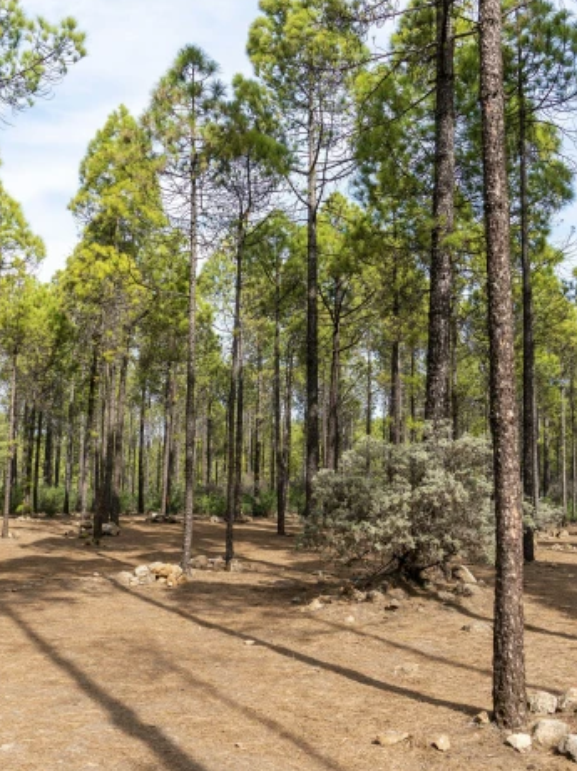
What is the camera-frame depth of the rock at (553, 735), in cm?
512.9
